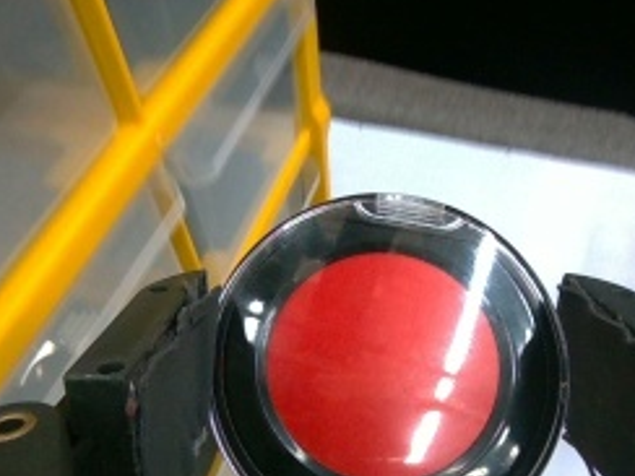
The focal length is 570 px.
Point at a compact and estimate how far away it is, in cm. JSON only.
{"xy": [394, 368], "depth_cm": 8.7}
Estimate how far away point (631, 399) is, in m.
0.071
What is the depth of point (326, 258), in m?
0.092
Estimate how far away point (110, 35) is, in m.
0.150
